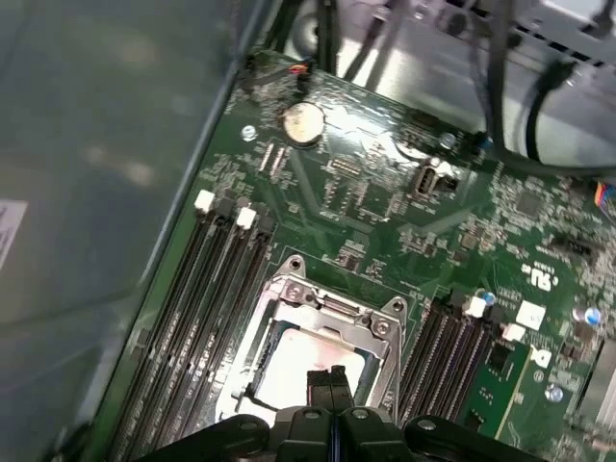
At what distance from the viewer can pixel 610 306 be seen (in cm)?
19.6

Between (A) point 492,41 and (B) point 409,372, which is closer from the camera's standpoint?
(A) point 492,41

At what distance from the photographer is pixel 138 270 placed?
174mm

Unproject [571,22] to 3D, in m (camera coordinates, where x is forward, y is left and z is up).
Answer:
(0.116, -0.082, 0.065)

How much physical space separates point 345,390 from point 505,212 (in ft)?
0.422

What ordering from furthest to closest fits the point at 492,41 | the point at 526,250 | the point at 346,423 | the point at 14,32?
the point at 526,250 → the point at 492,41 → the point at 346,423 → the point at 14,32

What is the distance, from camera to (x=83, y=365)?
6.20 inches

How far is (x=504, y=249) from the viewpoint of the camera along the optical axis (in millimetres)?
195

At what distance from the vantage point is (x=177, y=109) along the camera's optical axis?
147 mm

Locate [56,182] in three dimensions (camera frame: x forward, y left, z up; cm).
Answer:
(9.5, 6.3, 1.3)

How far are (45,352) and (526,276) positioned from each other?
0.695 ft

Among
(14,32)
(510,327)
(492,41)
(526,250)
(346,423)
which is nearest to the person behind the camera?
(14,32)

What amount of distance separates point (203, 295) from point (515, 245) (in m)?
0.160

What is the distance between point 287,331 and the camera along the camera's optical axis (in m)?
0.183

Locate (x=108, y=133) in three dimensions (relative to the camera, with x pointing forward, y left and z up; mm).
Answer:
(109, 57, 29)

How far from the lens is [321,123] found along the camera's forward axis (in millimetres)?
187

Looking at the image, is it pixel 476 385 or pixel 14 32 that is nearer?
pixel 14 32

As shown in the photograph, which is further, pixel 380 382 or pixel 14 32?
pixel 380 382

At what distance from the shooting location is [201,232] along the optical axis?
18.6 centimetres

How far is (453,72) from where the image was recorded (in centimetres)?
20.9

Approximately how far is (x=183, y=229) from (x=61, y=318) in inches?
2.93

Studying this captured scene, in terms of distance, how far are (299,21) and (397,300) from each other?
160 mm

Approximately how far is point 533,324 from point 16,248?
21.8cm
